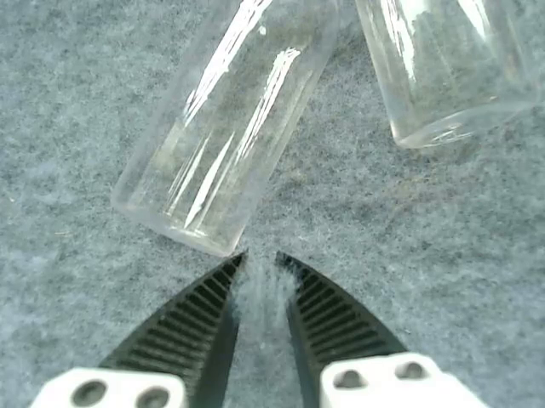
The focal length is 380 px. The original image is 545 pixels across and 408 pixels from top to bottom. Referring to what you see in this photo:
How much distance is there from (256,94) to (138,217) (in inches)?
2.60

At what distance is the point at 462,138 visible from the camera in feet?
0.46

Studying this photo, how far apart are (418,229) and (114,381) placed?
0.11m

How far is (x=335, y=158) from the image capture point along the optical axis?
14.3cm

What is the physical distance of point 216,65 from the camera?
6.04 inches

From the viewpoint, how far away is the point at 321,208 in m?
0.14

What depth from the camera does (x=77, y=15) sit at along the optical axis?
16.3 cm

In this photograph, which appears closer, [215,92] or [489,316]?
[489,316]

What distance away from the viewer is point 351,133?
144mm

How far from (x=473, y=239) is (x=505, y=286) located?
19mm

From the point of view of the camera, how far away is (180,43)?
15.6cm

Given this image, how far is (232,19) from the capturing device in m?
0.15

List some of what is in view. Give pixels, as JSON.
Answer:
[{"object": "clear cylindrical bottle", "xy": [220, 127]}]

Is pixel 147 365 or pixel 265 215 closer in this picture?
pixel 147 365

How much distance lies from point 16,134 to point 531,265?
202 millimetres

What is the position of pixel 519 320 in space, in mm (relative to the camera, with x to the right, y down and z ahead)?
(84, 40, 130)

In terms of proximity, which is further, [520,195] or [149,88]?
[149,88]

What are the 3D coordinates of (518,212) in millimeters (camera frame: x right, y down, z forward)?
(86, 3, 134)
